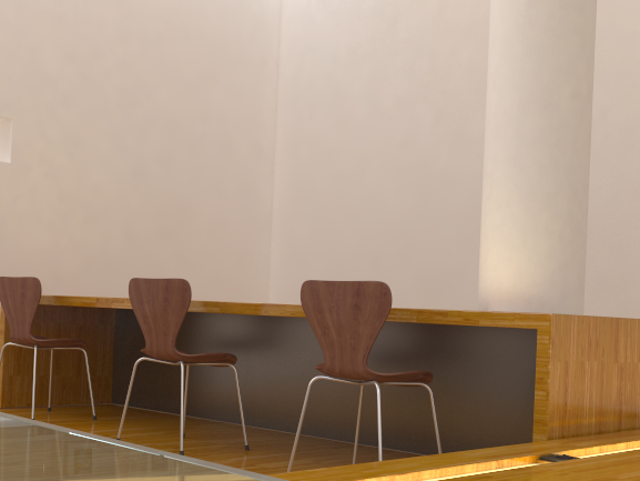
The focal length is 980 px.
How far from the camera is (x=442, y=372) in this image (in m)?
4.13

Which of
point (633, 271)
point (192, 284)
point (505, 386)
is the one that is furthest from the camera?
point (192, 284)

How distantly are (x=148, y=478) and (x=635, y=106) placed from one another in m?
4.94

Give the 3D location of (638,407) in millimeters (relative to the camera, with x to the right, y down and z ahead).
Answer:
(1101, 580, 3477)

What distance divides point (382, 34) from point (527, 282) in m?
3.26

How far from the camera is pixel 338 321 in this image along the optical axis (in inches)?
129

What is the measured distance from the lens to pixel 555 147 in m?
4.03

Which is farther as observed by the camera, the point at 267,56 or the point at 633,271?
the point at 267,56

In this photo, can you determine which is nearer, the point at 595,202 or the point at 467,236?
the point at 595,202

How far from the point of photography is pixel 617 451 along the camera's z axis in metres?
2.96

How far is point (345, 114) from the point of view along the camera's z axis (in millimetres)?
6991

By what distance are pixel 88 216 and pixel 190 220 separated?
33.6 inches

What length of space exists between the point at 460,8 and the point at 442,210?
4.20ft

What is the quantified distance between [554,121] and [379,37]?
300cm

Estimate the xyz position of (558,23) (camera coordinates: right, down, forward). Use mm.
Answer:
(944, -857, 4071)

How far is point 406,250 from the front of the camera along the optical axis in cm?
654

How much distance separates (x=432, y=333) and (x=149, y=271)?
2.81m

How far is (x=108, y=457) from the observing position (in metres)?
1.25

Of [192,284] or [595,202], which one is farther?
[192,284]

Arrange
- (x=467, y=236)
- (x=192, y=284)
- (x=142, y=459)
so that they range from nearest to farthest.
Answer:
(x=142, y=459) < (x=467, y=236) < (x=192, y=284)

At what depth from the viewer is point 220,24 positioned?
7015 mm

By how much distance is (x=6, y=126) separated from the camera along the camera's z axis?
5777mm

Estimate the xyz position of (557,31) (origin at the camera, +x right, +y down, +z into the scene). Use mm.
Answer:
(940, -826, 4070)
